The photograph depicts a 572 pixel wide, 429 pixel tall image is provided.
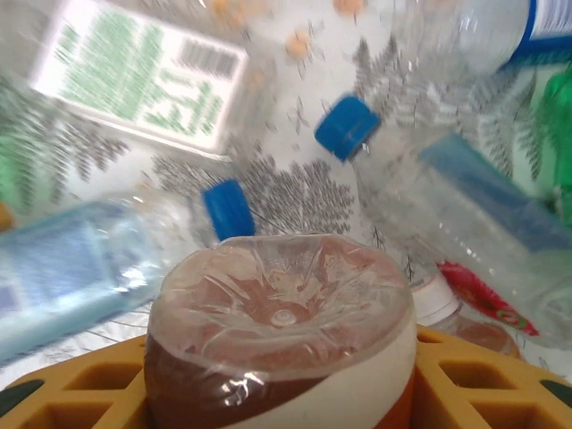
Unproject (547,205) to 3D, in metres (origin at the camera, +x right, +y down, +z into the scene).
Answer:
(0.159, -0.005, 0.213)

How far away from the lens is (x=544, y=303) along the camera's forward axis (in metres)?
0.171

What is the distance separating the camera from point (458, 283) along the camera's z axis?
0.579 feet

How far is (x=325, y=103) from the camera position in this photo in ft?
0.698

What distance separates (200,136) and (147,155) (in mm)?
58

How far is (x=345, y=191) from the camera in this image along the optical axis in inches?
8.27

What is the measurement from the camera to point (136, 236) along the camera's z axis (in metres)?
0.169

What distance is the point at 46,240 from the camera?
0.151m

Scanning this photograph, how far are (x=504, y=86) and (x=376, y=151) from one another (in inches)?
3.90

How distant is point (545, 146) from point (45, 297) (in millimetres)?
280

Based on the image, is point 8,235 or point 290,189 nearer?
point 8,235

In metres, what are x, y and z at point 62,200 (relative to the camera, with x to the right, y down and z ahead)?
(-0.132, -0.008, 0.205)

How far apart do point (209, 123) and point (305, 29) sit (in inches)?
3.82

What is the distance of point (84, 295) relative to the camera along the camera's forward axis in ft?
0.496

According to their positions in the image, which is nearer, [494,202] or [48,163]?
[494,202]

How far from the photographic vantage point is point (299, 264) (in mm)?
81

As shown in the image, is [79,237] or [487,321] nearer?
[79,237]
